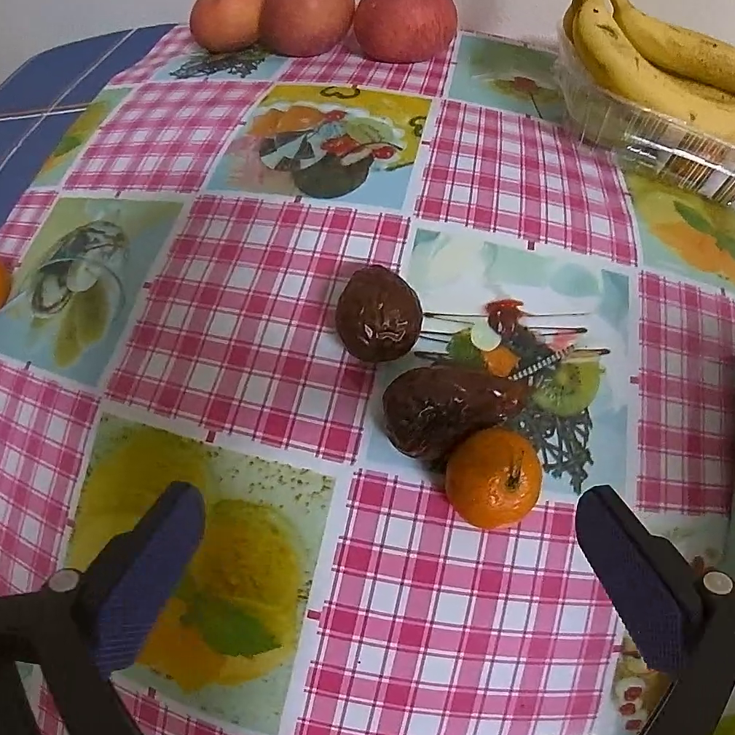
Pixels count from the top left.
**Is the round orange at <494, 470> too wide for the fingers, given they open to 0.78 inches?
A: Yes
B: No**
A

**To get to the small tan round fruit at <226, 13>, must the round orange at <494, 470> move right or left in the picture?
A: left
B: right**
A

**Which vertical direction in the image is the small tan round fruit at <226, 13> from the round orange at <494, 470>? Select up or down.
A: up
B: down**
A

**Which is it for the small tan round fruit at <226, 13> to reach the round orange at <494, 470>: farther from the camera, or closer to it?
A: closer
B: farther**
A

